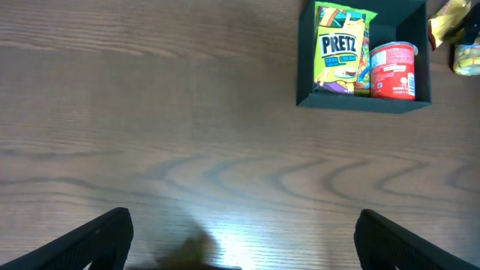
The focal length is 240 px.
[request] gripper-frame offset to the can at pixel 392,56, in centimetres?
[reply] 25.0 to the right / 1.3 up / 35.1 forward
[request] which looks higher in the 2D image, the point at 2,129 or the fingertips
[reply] the point at 2,129
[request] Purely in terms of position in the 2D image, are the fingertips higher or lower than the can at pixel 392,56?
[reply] lower
